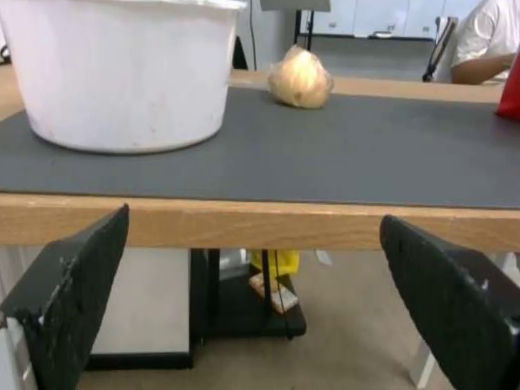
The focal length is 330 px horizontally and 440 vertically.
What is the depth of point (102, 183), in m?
0.254
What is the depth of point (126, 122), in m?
0.278
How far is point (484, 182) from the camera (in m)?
0.304
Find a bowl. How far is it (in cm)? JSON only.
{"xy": [114, 64], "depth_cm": 25.3}
